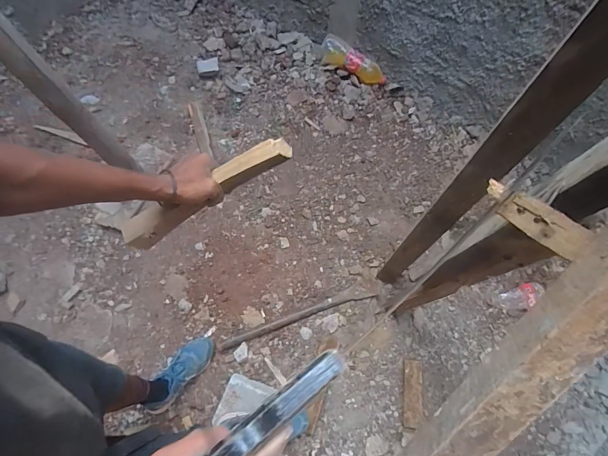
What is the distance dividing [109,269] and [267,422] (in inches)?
55.23

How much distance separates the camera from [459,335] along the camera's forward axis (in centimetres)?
132.0

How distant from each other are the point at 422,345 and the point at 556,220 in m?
1.009

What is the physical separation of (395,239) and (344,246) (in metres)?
0.210

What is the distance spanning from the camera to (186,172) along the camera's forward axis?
1.805 ft

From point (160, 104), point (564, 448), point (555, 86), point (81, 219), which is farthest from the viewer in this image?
point (160, 104)

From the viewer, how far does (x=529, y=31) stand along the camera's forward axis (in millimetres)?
1212

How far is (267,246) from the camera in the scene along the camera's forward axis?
1.428 metres

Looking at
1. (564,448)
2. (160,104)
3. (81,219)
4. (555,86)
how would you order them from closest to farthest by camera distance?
(555,86)
(564,448)
(81,219)
(160,104)

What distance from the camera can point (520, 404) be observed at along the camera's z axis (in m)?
0.371

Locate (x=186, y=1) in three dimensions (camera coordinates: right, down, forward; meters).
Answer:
(-0.639, -1.233, 2.003)

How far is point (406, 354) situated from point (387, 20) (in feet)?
4.345

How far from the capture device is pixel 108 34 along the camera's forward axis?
6.510 ft

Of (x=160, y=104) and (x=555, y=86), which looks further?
(x=160, y=104)

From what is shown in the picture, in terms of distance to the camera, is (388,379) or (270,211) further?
(270,211)

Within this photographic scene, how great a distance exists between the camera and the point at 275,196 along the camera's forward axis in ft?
5.003

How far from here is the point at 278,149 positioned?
538 mm

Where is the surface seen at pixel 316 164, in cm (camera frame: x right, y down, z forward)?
(5.8, -27.9, 160.8)

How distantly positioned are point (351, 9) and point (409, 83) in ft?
1.333

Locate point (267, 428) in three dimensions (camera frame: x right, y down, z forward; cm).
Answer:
(-2.8, 15.2, 27.3)

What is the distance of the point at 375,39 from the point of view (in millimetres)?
1611

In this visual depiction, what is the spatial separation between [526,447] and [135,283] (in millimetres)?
1548

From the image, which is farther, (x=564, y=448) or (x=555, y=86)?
(x=564, y=448)
